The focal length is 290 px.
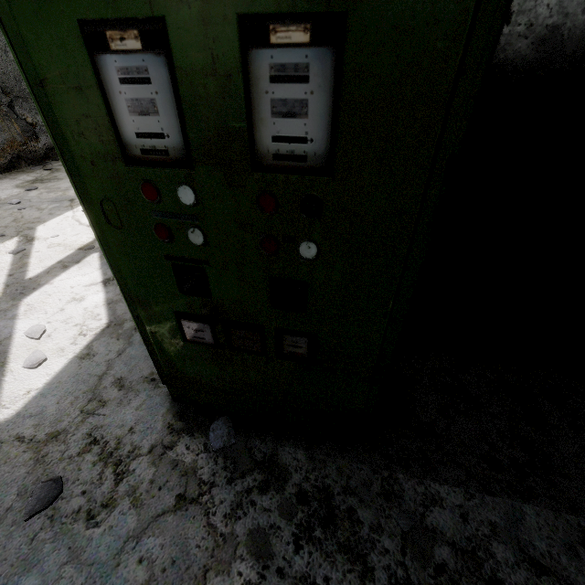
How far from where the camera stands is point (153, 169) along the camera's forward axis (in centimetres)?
99

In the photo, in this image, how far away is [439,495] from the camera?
62.9 inches

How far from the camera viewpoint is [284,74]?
75cm

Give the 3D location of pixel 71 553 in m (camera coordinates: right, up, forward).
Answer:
(-1.06, -1.26, 1.41)

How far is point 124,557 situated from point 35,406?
49.0 inches

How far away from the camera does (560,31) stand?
1.04 metres

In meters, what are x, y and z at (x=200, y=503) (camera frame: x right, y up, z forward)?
(-0.49, -1.13, 1.57)

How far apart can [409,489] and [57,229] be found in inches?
201

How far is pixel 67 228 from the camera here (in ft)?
13.8

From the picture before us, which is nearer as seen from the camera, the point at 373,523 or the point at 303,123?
the point at 303,123

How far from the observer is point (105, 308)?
282 cm

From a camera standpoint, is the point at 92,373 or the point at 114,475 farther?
the point at 92,373

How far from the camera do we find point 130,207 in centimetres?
111

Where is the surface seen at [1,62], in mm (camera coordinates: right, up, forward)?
(-5921, 4676, 5949)

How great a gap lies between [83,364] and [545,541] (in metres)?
3.08

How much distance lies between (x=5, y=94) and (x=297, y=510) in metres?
9.19

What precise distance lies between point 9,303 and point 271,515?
3184 mm

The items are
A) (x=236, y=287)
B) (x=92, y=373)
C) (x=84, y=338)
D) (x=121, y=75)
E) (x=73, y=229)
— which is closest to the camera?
(x=121, y=75)

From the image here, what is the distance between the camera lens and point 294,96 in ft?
2.54

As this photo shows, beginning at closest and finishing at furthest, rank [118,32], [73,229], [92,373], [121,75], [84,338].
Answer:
[118,32]
[121,75]
[92,373]
[84,338]
[73,229]

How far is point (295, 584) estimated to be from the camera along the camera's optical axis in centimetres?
133

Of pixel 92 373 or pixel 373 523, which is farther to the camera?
pixel 92 373

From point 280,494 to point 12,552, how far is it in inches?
51.5
